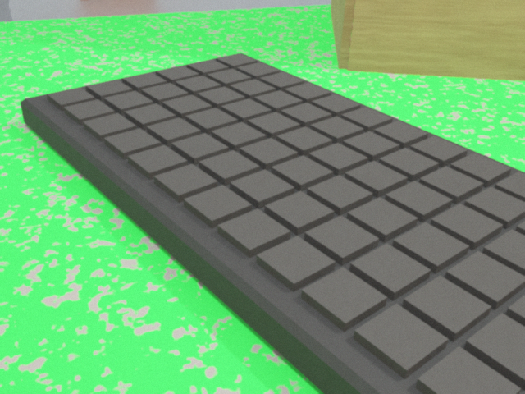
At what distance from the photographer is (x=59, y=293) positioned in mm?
174

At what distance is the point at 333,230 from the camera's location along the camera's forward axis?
0.178 m

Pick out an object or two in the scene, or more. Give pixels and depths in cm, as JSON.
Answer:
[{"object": "keyboard", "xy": [314, 220], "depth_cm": 18.2}]

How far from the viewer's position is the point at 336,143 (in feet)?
0.757

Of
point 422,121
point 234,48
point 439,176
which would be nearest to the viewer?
point 439,176

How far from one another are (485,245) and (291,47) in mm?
253

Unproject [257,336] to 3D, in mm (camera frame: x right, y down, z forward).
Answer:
(-1, 39, 162)

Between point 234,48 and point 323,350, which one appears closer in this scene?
point 323,350

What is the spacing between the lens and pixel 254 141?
232 millimetres

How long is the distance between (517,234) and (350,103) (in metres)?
0.111

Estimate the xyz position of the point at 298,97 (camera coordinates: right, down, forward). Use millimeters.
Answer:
(17, -47, 274)

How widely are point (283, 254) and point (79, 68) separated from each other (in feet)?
0.760

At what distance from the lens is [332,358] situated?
0.453 feet

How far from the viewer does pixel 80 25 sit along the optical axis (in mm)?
425

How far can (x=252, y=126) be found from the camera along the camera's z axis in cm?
24.6

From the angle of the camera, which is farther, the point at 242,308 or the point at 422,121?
the point at 422,121

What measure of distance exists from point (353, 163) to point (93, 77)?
0.603 feet

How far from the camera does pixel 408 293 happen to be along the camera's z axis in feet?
0.519
